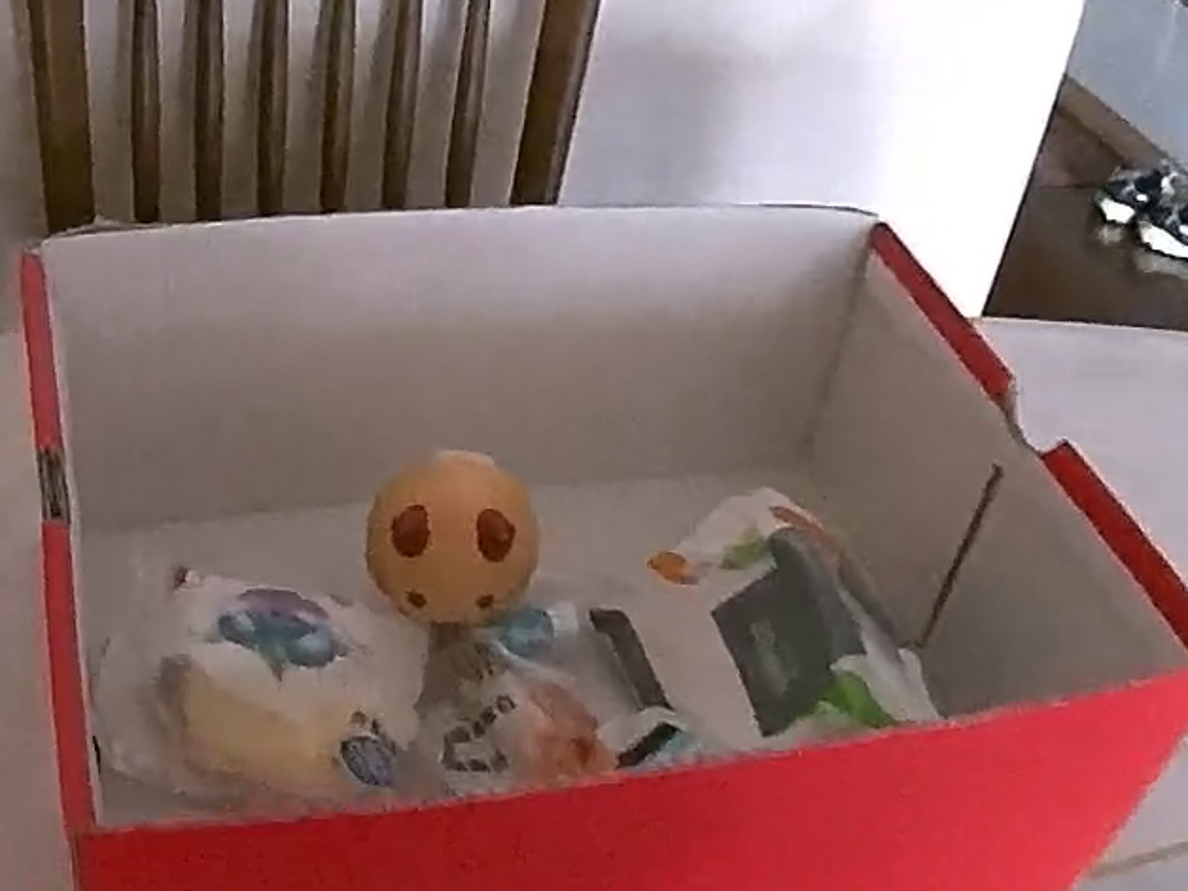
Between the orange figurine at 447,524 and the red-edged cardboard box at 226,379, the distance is 0.11 m.
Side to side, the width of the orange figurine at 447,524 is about 0.04 m.
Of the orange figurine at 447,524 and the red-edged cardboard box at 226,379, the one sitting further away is the red-edged cardboard box.
